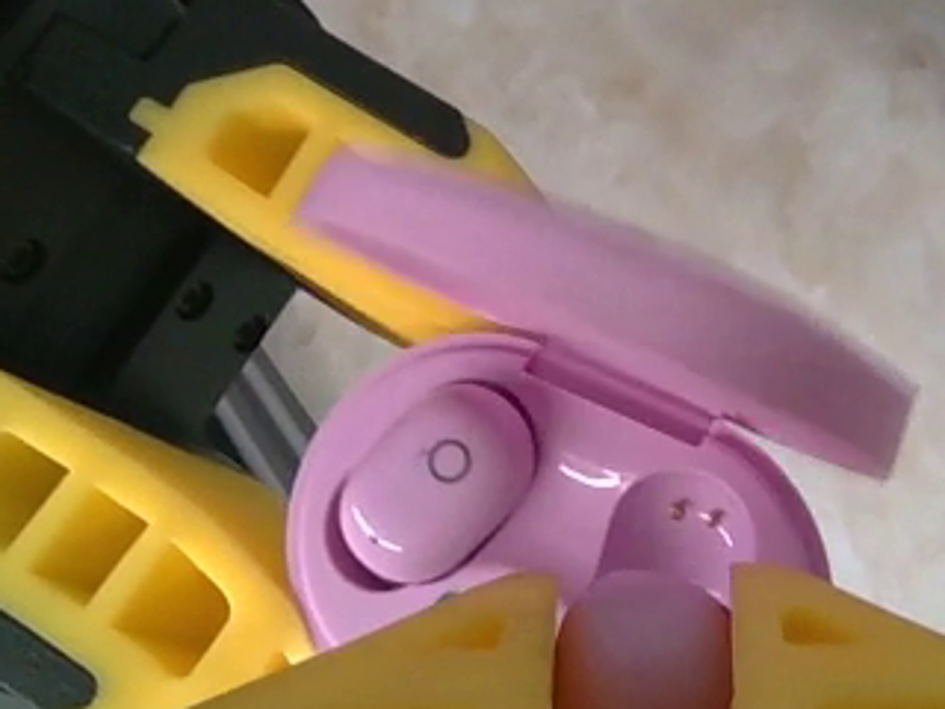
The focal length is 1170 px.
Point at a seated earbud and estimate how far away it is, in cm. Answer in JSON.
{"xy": [444, 477], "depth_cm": 11.8}
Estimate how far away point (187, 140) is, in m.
0.135
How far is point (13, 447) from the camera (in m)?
0.129
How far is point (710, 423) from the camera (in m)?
0.118
